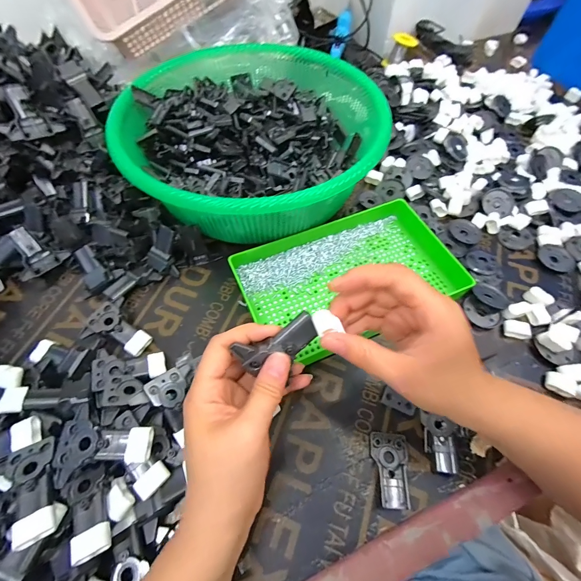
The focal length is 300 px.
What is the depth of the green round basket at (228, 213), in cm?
41.2
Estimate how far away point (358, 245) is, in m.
0.348
